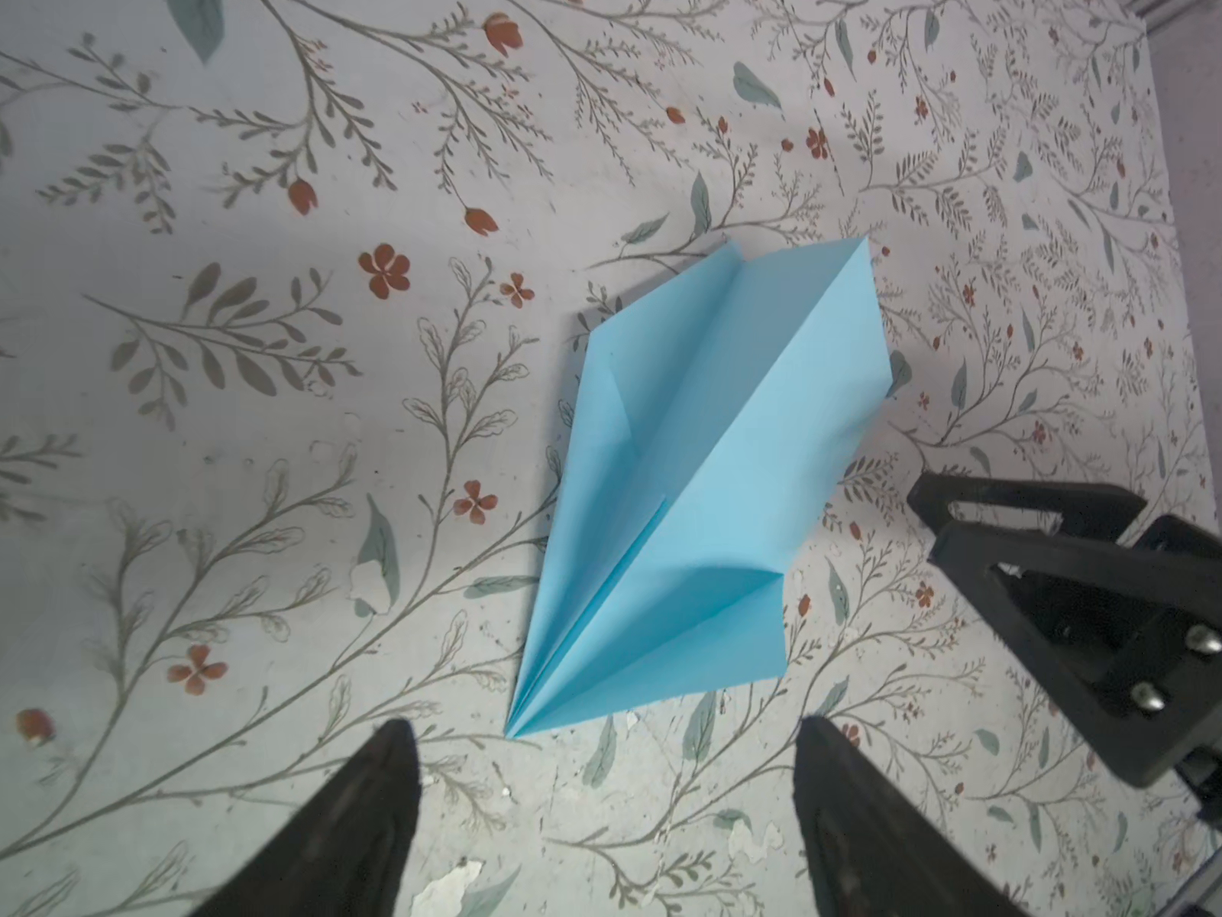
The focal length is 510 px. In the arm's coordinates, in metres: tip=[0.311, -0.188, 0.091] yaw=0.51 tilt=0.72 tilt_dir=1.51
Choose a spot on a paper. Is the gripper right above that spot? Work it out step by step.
Paper: at (734, 383)
Where the gripper would land: (491, 643)
Error right in the image ≈ 0.077 m
Error up in the image ≈ 0.084 m
Image right, in the arm's axes = (cos(yaw), sin(yaw)) = (cos(0.51), sin(0.51)) = (0.873, 0.488)
Image up, in the arm's axes = (-sin(yaw), cos(yaw)) = (-0.488, 0.873)
Move = error right × image right + error up × image up = 0.077 × (0.873, 0.488) + 0.084 × (-0.488, 0.873) = (0.026, 0.111) m
Target = tip + move = (0.311, -0.188) + (0.026, 0.111) = (0.337, -0.077) m
Length of the move = √(0.026² + 0.111²) = 0.114 m
Lined up (within 0.02 m)? 0.114 ≥ 0.02, so no
